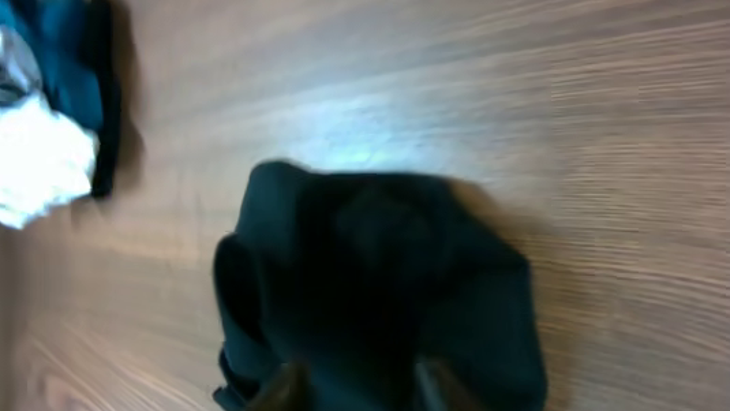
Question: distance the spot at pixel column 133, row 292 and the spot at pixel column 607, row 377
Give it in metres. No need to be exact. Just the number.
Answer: 0.50

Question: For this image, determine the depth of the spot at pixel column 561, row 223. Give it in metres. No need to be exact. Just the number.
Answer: 0.23

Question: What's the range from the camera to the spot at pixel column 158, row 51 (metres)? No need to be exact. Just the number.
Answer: 0.50

